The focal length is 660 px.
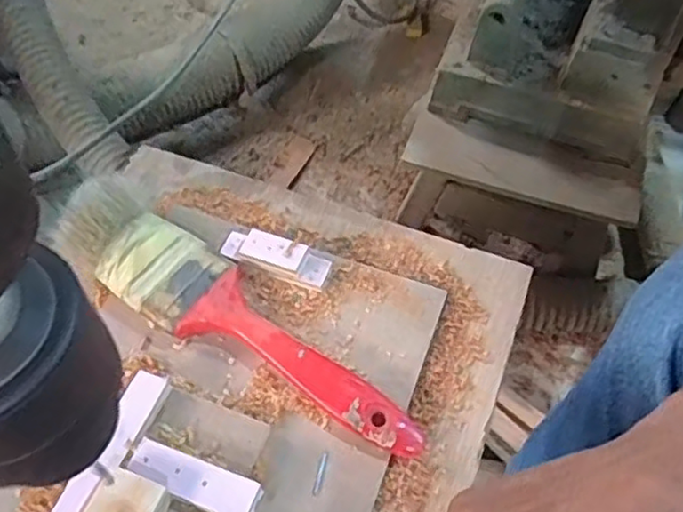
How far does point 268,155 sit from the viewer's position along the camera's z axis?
1.064 meters

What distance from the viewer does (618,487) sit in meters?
0.189

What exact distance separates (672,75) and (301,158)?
55.6 cm

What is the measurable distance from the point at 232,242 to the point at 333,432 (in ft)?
0.386

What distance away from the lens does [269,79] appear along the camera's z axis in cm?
112.9

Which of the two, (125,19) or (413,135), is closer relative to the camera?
(413,135)

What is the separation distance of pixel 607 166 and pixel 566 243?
0.711 feet

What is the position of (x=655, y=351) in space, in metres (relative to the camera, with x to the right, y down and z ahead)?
(0.174, 0.053, 0.365)

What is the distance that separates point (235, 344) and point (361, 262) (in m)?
0.083

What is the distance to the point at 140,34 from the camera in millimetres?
1270

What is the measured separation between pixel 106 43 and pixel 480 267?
1.057 m

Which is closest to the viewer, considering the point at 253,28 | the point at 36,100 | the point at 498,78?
the point at 498,78

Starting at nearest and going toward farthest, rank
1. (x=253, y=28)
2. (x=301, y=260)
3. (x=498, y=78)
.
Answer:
1. (x=301, y=260)
2. (x=498, y=78)
3. (x=253, y=28)

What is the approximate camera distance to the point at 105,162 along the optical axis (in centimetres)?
90.2

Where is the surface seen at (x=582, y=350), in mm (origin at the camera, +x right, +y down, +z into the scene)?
(320, 126, 876)

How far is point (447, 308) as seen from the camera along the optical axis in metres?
0.349

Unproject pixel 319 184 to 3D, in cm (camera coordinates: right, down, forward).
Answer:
(-3.4, -11.3, 103.9)

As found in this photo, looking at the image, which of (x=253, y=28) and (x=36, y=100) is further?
(x=253, y=28)

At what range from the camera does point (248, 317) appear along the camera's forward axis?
1.070ft

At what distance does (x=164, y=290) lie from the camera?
330mm

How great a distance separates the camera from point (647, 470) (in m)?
0.191

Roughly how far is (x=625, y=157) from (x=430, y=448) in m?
0.533

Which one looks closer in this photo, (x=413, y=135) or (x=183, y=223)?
(x=183, y=223)
